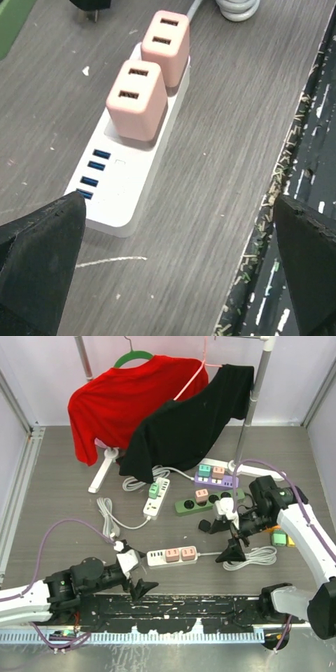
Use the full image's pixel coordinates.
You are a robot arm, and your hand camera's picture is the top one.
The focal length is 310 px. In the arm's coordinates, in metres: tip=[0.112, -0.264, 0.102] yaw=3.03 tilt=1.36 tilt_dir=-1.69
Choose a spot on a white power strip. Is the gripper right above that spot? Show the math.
White power strip: pixel (120, 187)
Where the gripper would land: (177, 245)
Offset right in the picture: about -0.039 m
Offset up in the picture: about 0.030 m
Picture right, in the arm's axes = (cos(yaw), sin(yaw)) = (cos(3.03), sin(3.03)) = (-0.994, 0.111)
Picture up, in the arm's axes = (-sin(yaw), cos(yaw)) = (-0.111, -0.994)
Move = offset right * picture right + offset up * picture up = -0.039 * (-0.994, 0.111) + 0.030 * (-0.111, -0.994) = (0.035, -0.034) m
New position = tip + move = (0.112, -0.264) + (0.035, -0.034) = (0.147, -0.298) m
Length of the move = sqrt(0.035^2 + (-0.034)^2) = 0.049 m
Lined up (within 0.02 m)? 0.049 >= 0.02, so no
